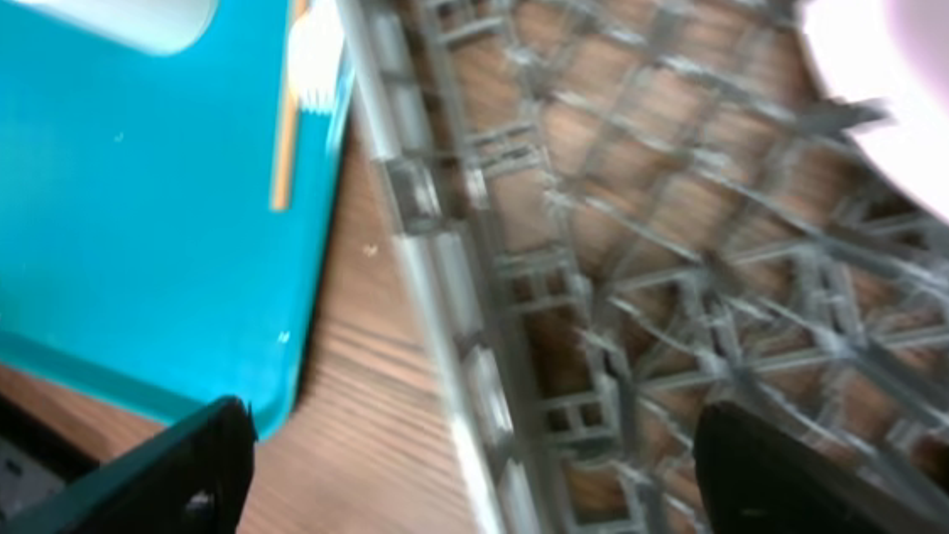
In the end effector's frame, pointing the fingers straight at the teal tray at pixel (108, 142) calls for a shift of 9.5 inches to the left and 1.0 inches down.
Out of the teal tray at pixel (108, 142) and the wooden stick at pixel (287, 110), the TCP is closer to the wooden stick.
